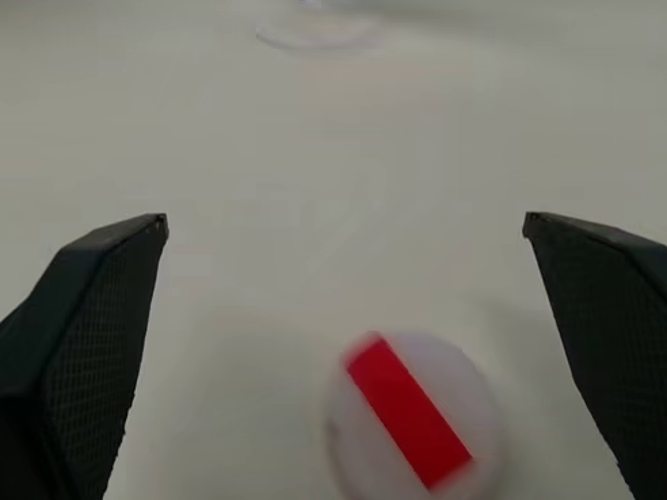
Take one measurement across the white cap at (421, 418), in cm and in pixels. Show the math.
Physical size ≈ 3.8 cm
Opposite edges: (327, 418), (500, 418)
Size in pixels = 500 - 327 = 173 px
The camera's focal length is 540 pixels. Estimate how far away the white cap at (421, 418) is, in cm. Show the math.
Depth = focal length * physical size / size in pixels = 540 * 3.8 / 173 = 11.9 cm
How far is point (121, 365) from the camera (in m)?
0.078
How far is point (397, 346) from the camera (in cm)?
12.5
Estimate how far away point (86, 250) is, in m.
0.076
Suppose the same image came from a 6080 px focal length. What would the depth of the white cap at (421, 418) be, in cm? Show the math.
Depth = focal length * physical size / size in pixels = 6080 * 3.8 / 173 = 133.5 cm
